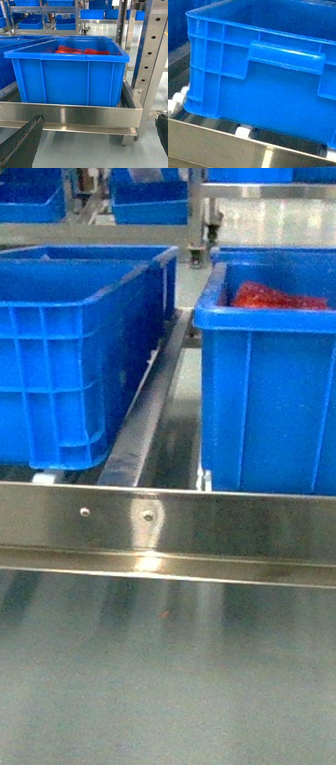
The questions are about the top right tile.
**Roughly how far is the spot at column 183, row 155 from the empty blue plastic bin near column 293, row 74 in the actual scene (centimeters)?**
They're about 21.2 cm apart.

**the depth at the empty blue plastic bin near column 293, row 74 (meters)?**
I'd estimate 0.453 m.

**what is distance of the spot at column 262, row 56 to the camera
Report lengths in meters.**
That's 0.439 m.

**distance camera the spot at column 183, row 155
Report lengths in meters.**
Maybe 0.483 m.

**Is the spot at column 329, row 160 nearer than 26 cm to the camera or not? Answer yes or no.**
no

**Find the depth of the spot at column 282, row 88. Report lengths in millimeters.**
466 mm.

